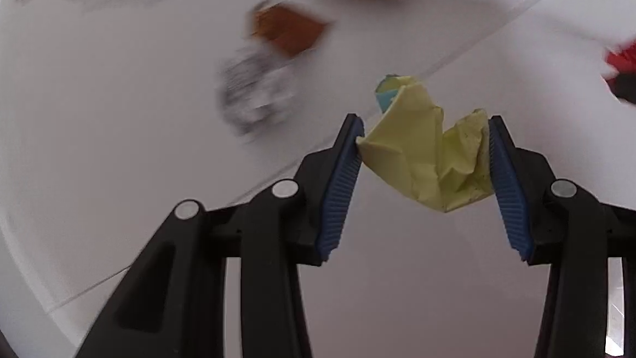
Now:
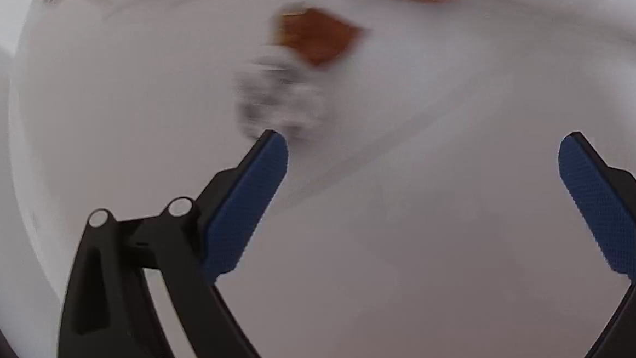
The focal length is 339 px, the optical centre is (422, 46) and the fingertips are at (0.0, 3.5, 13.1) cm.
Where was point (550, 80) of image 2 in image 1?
[498, 71]
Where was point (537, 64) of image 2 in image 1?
[487, 56]
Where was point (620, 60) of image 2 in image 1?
[561, 54]
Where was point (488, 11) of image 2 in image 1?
[443, 7]
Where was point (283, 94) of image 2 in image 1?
[261, 81]
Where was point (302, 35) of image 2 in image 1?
[275, 29]
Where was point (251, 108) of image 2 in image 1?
[233, 95]
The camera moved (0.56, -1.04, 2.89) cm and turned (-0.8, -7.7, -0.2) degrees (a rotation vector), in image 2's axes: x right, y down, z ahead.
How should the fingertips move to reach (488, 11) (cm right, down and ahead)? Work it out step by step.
Match in image 1: (443, 7)
Lens distortion: small
With the camera's turn undone = (443, 7) rotated by (0.8, 7.7, 0.2) degrees = (490, 2)
Parallax in y = 2 − 11 = -9 px, too small to triangulate
Estimated depth ≈ 26.5 cm
Right of the camera ≈ 5.3 cm
Down from the camera ≈ -2.8 cm
From the fingertips = (right, down, depth) − fingertips = (5.3, -2.8, 26.5) − (0.0, 3.5, 13.1) = (5.3, -6.3, 13.4) cm
Would closing now pinch that exact spot? no
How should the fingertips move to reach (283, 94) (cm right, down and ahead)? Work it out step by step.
Match in image 1: (261, 81)
Lens distortion: too large to triangulate
Estimated depth ≈ 19.6 cm
Right of the camera ≈ -8.6 cm
Down from the camera ≈ 3.0 cm
From the fingertips = (right, down, depth) − fingertips = (-8.6, 3.0, 19.6) − (0.0, 3.5, 13.1) = (-8.6, -0.5, 6.5) cm
Would closing now pinch that exact spot? no
